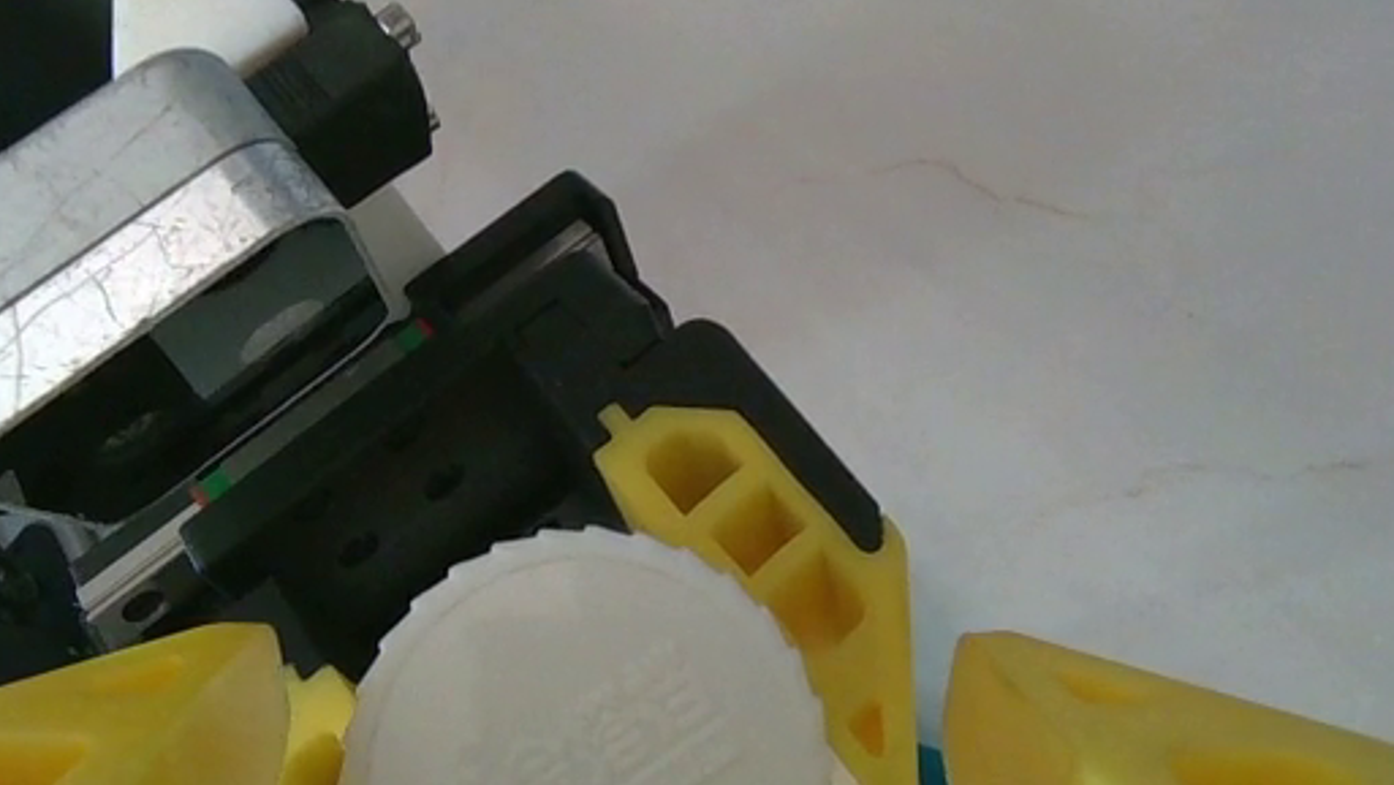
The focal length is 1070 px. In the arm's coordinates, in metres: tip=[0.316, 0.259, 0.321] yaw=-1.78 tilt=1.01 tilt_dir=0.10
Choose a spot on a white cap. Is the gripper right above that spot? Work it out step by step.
White cap: at (591, 751)
Spot straight below the gripper: (616, 677)
Gap right in the image ≈ 0.000 m
Gap up in the image ≈ -0.007 m
Image right, in the arm's axes = (cos(yaw), sin(yaw)) = (cos(-1.78), sin(-1.78)) = (-0.208, -0.978)
Image up, in the arm's axes = (-sin(yaw), cos(yaw)) = (0.978, -0.208)
Move = gap right × image right + gap up × image up = 0.000 × (-0.208, -0.978) + (-0.007) × (0.978, -0.208) = (-0.007, 0.001) m
Goal = tip + move = (0.316, 0.259) + (-0.007, 0.001) = (0.309, 0.260) m
Length of the move = √((-0.007)² + 0.001²) = 0.007 m
Lined up (within 0.02 m)? 0.007 < 0.02, so yes
